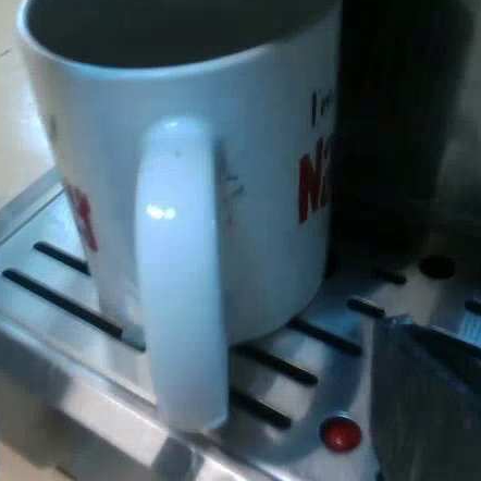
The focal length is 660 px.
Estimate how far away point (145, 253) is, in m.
0.13
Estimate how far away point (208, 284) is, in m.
0.13
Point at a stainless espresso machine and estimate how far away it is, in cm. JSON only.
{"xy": [423, 246], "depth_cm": 22.6}
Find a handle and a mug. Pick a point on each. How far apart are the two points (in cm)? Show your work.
Handle: pixel (176, 246), depth: about 13.0 cm
Mug: pixel (184, 88), depth: about 14.0 cm
Offset across the image: about 3.3 cm
Depth offset = 14.0 - 13.0 = 1.0 cm
Total distance = sqrt(offset across the image^2 + depth offset^2) = sqrt(3.3^2 + 1.0^2) = 3.4 cm
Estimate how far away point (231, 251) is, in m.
0.17
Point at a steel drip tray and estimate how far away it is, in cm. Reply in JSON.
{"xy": [12, 293], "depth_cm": 23.1}
